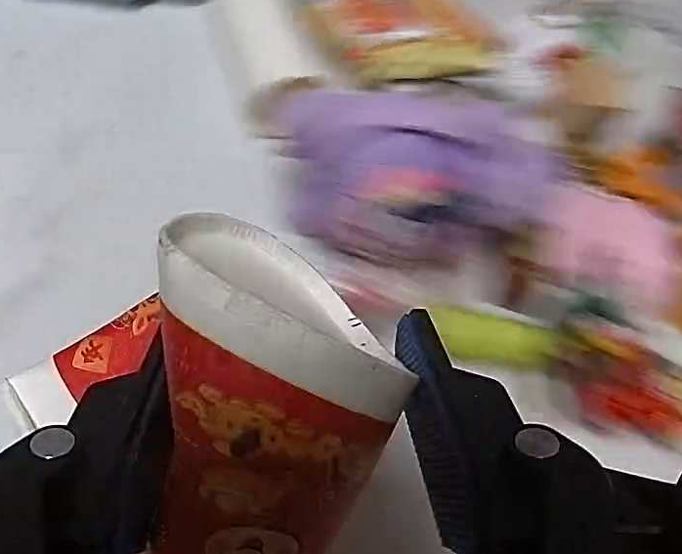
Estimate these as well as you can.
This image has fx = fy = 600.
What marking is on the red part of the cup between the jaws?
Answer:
A golden-orange cartoon-like print
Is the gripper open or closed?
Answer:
It is partly open, with its jaws on either side of a paper cup.
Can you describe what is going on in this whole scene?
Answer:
A black gripper is around a squashed red paper cup with a white rim, above a white surface. Another red and white printed item lies behind it on the left. The right side is filled with a blurry clutter of colourful things, including purple, pink, lime green and orange ones.
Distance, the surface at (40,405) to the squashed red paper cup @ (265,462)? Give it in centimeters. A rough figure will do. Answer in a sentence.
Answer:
The distance of the surface at (40,405) from the squashed red paper cup @ (265,462) is about 8 centimeters.
